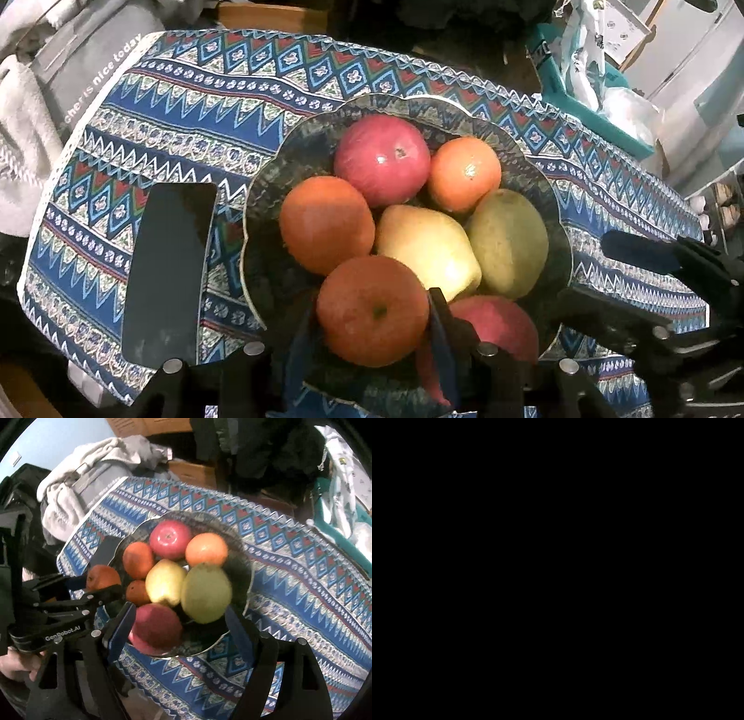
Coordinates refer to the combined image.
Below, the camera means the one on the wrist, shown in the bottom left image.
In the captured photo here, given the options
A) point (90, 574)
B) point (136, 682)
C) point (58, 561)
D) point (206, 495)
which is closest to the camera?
point (90, 574)

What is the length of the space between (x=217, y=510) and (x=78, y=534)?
1.365 ft

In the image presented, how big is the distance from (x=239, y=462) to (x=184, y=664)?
0.529m

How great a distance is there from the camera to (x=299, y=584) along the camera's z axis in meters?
0.165

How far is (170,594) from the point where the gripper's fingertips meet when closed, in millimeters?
61

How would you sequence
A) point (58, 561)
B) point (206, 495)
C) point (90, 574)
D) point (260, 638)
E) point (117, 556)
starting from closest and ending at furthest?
point (260, 638)
point (90, 574)
point (117, 556)
point (206, 495)
point (58, 561)

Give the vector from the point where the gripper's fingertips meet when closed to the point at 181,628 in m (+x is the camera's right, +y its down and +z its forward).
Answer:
(0.001, 0.035, 0.030)

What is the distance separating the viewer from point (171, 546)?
221mm

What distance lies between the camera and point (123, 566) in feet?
0.784

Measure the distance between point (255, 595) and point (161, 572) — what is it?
0.143m

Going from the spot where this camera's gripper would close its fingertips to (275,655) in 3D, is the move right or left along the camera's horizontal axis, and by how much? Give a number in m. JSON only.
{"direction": "right", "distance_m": 0.045}

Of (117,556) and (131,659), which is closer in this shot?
(131,659)

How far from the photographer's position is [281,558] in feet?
0.627

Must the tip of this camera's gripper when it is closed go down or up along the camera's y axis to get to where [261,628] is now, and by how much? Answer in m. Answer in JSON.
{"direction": "down", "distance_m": 0.047}

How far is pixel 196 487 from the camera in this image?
0.300 m

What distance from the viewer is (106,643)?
0.065 meters

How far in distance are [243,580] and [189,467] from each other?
2.402ft

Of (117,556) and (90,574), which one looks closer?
(90,574)

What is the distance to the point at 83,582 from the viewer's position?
0.160m

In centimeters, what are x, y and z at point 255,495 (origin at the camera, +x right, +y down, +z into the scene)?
(37.3, -35.7, 56.8)

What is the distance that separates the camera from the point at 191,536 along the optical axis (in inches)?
9.04

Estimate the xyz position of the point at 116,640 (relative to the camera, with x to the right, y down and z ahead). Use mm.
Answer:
(-38, 43, 72)

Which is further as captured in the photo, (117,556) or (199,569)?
(117,556)

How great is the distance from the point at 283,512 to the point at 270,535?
417 mm

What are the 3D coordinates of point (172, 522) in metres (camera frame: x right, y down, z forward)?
(-0.012, -0.075, 0.228)

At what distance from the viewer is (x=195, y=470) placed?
63.5cm

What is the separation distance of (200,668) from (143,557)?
19.5 centimetres
